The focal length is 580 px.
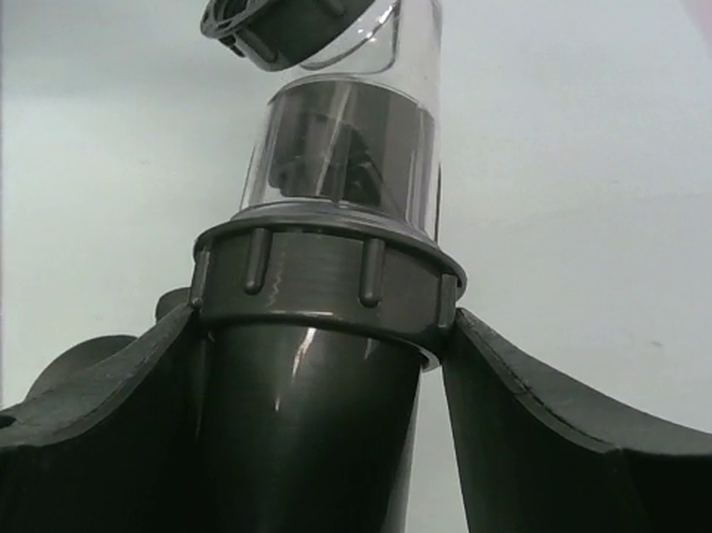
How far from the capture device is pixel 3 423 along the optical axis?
77 mm

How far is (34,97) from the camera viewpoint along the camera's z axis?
0.408m

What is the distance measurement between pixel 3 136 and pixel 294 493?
38.5 cm

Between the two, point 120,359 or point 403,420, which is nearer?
point 120,359

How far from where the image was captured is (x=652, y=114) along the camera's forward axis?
576 millimetres

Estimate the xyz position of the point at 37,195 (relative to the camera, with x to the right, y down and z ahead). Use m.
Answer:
(-0.219, -0.049, 0.384)

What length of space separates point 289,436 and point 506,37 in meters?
0.535

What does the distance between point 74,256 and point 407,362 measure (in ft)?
1.033

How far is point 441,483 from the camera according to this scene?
0.394m

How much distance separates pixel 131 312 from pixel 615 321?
0.370m

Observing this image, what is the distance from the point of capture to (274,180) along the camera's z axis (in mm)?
144

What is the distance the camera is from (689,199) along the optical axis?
21.53 inches

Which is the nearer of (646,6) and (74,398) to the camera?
(74,398)

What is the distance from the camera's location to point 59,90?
1.365 ft

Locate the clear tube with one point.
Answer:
(347, 134)

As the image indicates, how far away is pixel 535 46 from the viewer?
0.568 meters

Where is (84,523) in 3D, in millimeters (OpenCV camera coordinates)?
(-35, 34, 74)

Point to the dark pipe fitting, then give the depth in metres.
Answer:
(311, 457), 0.122 metres
